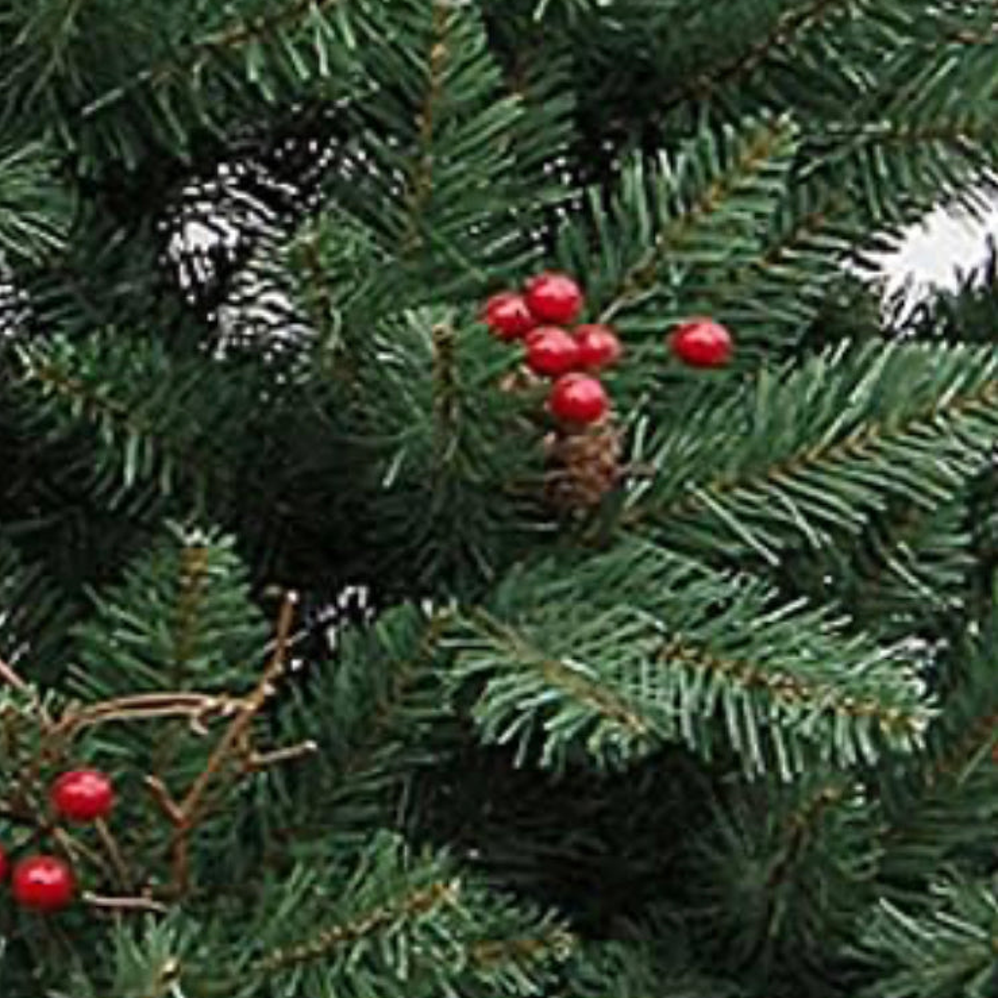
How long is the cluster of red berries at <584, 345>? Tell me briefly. Looks like 0.07 m.
